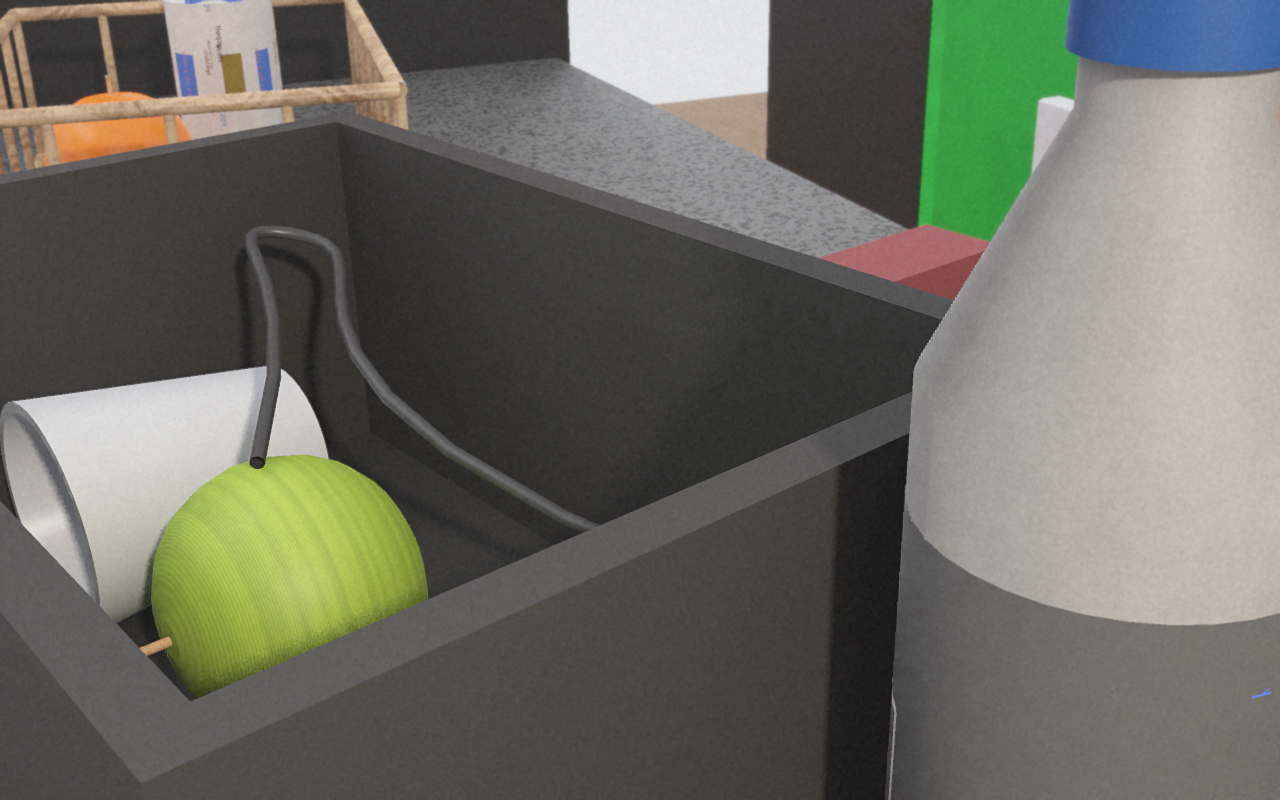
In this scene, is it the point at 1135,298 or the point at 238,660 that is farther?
the point at 238,660

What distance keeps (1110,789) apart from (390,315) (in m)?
0.337

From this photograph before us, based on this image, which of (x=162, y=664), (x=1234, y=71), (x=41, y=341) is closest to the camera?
(x=1234, y=71)

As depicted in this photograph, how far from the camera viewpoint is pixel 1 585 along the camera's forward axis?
0.680 ft

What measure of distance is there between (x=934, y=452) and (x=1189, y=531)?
37 mm

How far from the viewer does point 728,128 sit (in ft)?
15.709

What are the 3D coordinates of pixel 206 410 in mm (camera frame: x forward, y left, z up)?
(401, 124, -3)

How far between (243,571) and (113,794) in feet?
0.486

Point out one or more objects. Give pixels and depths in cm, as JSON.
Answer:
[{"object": "cup", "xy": [135, 467], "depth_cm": 38.0}]

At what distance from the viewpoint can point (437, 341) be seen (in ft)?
1.533

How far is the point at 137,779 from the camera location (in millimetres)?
167

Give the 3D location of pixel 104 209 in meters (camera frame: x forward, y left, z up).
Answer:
(0.435, 0.166, 0.059)

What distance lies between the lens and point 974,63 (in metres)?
2.442

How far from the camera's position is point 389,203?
1.528 feet

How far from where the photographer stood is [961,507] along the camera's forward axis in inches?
7.81

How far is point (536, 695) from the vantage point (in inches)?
8.11

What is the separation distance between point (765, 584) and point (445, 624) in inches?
2.43

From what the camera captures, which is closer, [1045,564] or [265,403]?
[1045,564]
